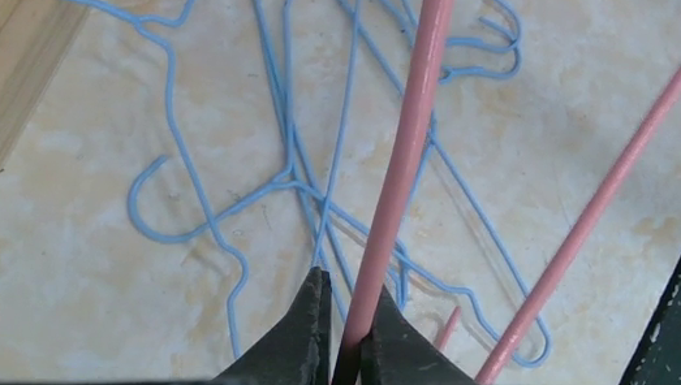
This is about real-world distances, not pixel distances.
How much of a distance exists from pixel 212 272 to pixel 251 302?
31 mm

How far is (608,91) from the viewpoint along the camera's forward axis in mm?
507

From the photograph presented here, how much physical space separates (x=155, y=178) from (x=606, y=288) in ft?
1.154

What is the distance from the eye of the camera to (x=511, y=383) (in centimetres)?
39.5

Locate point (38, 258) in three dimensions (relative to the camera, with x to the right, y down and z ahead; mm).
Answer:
(-177, 39, 329)

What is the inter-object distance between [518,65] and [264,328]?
1.007 ft

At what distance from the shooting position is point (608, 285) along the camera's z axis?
0.445 metres

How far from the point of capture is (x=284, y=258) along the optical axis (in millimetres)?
374

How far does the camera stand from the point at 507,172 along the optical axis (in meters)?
0.448

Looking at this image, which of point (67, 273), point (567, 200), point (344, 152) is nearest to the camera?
point (67, 273)

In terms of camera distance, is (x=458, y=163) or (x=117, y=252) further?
(x=458, y=163)

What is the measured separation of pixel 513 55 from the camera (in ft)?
1.592

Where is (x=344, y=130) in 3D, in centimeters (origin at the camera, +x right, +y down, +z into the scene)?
(0.3, -4.5, 41.3)

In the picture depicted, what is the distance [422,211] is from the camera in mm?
415

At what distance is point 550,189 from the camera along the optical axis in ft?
1.495

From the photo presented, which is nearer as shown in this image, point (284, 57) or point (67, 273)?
point (67, 273)

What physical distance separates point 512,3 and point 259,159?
0.914 ft

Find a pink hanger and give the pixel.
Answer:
(408,147)
